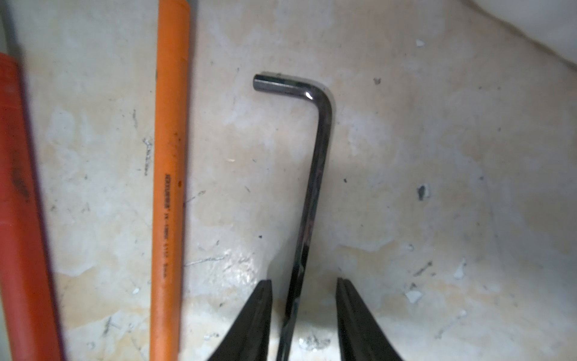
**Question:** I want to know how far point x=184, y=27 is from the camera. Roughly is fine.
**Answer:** Estimated at 8cm.

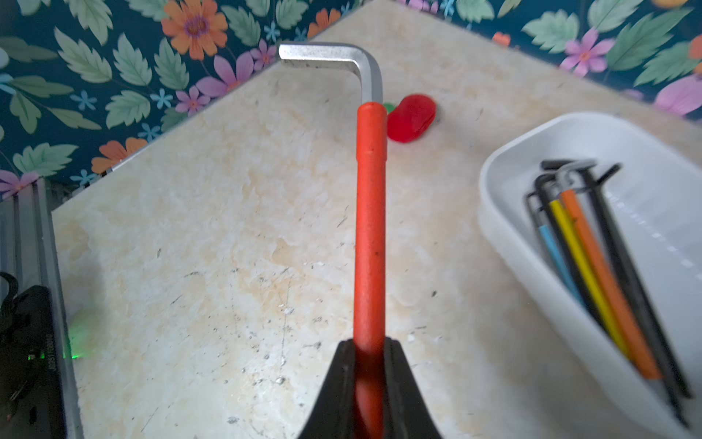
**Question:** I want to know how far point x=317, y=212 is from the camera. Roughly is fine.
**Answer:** Estimated at 31cm.

